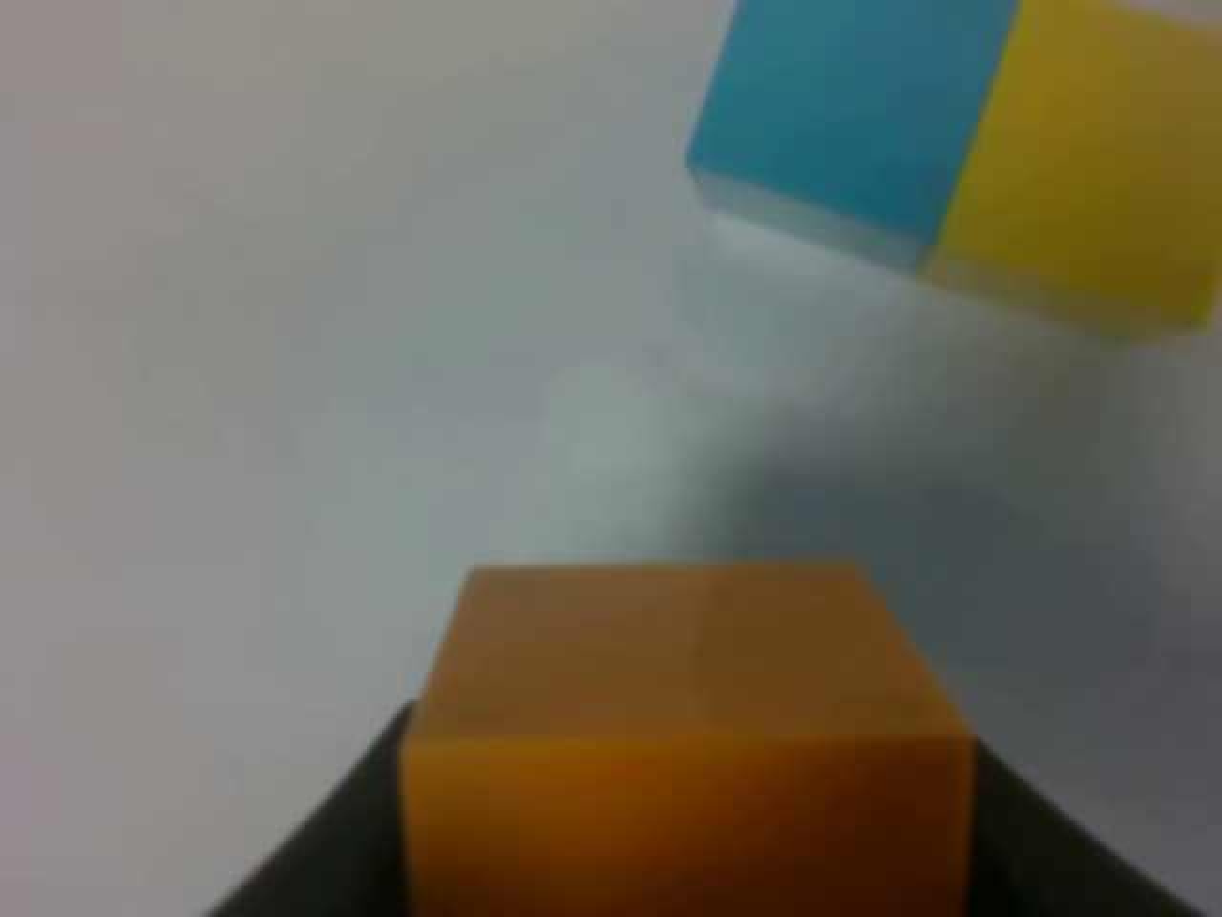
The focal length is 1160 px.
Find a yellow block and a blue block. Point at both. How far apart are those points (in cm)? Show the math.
Yellow block: pixel (1083, 218), depth: about 17.5 cm
Blue block: pixel (846, 104), depth: about 18.0 cm
Gap in the image plane: about 3.9 cm
Depth gap = 18.0 - 17.5 = 0.5 cm
Total distance = sqrt(gap in the image plane^2 + depth gap^2) = sqrt(3.9^2 + 0.5^2) = 3.9 cm
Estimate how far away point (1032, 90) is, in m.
0.18
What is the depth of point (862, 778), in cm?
9.2
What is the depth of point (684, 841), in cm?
9.2
